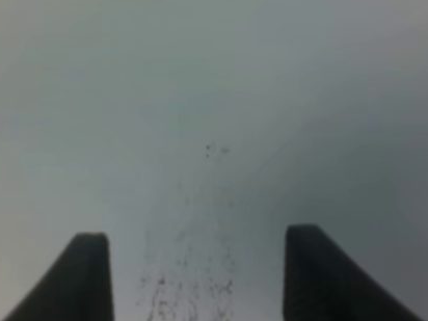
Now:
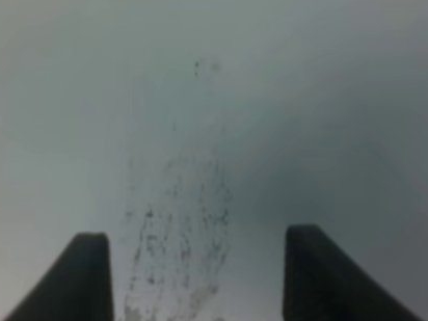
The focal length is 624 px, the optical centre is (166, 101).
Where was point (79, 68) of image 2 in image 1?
[103, 145]
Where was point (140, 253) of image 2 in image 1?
[152, 317]
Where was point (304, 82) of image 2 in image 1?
[303, 166]
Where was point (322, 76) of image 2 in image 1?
[319, 160]
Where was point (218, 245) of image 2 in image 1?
[223, 312]
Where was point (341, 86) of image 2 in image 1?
[335, 171]
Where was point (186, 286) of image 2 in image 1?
out of view
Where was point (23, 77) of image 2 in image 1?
[53, 152]
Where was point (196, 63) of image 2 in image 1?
[207, 145]
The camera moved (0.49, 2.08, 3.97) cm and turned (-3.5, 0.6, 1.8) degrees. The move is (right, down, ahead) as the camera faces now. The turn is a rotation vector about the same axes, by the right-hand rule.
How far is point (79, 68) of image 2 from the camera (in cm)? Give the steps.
Match in image 1: (103, 145)
Lens distortion: small
Corrected for the turn = (103, 145) rotated by (3.5, -0.6, -1.8) degrees = (97, 109)
Disparity in y = 109 - 68 = 41 px
Pixels from centre = 109 - 101 = 8 px
Depth = (focal length × move down - pixels from centre × move ahead) / disparity = (624 × 2.08 - 8 × 3.97) / 41 = (1297.92 - 31.76) / 41 = 1266.16 / 41 = 30.9 cm
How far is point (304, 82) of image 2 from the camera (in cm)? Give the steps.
Match in image 1: (303, 166)
Lens distortion: small
Corrected for the turn = (303, 166) rotated by (3.5, -0.6, -1.8) degrees = (297, 123)
Disparity in y = 123 - 82 = 41 px
Pixels from centre = 123 - 101 = 22 px
Depth = (focal length × move down - pixels from centre × move ahead) / disparity = (624 × 2.08 - 22 × 3.97) / 41 = (1297.92 - 87.34) / 41 = 1210.58 / 41 = 29.5 cm
